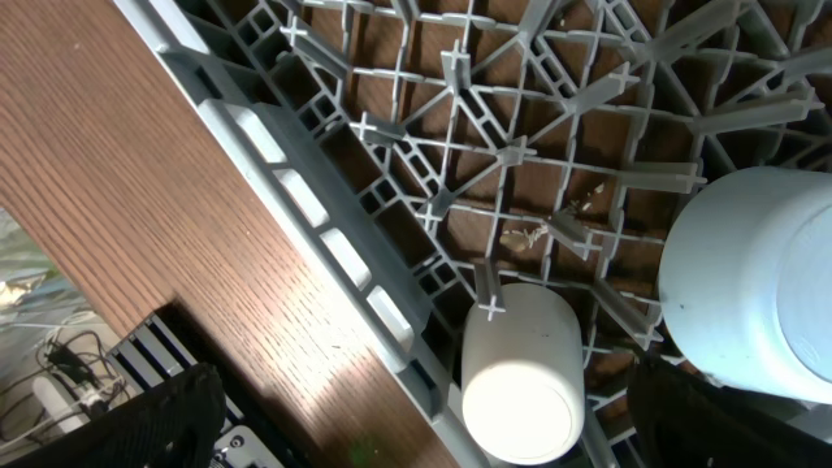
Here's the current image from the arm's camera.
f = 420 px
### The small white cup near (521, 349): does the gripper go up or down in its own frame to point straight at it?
down

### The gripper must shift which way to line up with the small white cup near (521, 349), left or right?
right

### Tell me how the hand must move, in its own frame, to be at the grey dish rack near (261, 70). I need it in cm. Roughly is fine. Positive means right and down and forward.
[-10, -5, +22]

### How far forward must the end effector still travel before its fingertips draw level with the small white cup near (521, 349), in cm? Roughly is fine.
9

